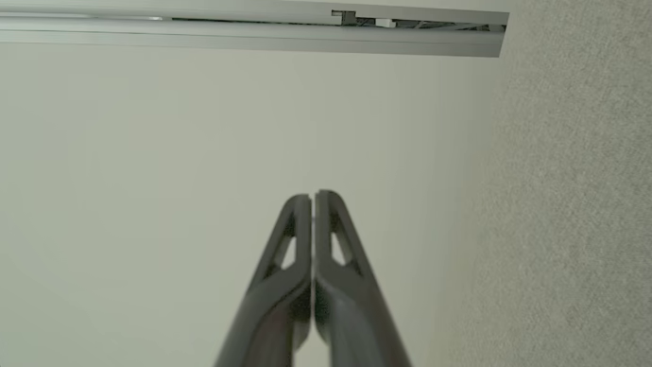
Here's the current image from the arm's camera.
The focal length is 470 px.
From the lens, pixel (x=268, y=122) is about 0.517 metres away.
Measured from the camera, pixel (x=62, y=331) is 0.706 metres away.
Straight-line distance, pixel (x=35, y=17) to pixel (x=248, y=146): 0.253 metres.
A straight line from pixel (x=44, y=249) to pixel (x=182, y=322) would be 0.215 metres long.
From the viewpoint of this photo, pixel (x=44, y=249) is 0.614 metres away.
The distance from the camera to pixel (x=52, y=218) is 0.586 metres.
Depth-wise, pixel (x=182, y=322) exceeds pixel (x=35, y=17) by 0.263 metres.
